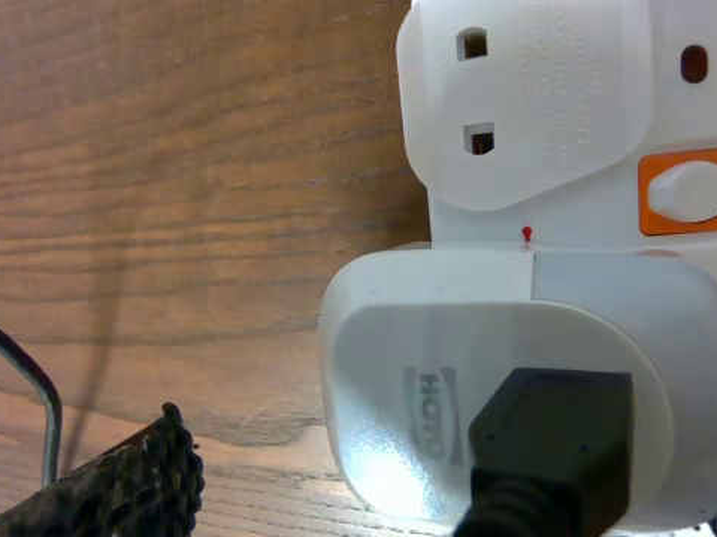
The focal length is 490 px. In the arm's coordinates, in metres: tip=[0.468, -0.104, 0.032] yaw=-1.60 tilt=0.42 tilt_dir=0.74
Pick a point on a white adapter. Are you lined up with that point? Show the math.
White adapter: at (583, 99)
Going straight down, the gripper lands at: (417, 443)
Error right in the image ≈ 0.027 m
Error up in the image ≈ 0.067 m
Image right, in the arm's axes = (cos(yaw), sin(yaw)) = (cos(-1.60), sin(-1.60)) = (-0.029, -1.000)
Image up, in the arm's axes = (-sin(yaw), cos(yaw)) = (1.000, -0.029)
Move = error right * image right + error up * image up = 0.027 * (-0.029, -1.000) + 0.067 * (1.000, -0.029) = (0.066, -0.029) m
Target = tip + move = (0.468, -0.104) + (0.066, -0.029) = (0.534, -0.133) m
Distance to move = sqrt(0.066^2 + (-0.029)^2) = 0.072 m
Lined up (within 0.02 m)? 0.072 >= 0.02, so no
